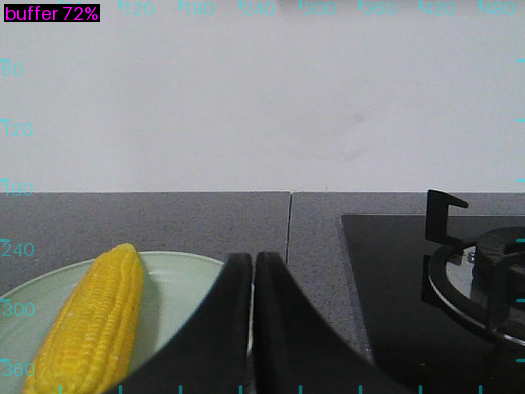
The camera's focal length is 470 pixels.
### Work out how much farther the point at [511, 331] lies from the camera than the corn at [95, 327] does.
2.3 inches

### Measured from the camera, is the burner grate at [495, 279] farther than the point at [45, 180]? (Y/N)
N

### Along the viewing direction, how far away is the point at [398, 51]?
22.5 inches

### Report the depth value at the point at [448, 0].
21.6 inches

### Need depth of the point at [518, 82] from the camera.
22.7 inches

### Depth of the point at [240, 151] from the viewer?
24.5 inches

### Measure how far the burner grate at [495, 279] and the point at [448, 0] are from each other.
13.9 inches

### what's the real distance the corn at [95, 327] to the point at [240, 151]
14.4 inches

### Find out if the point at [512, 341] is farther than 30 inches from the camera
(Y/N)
N

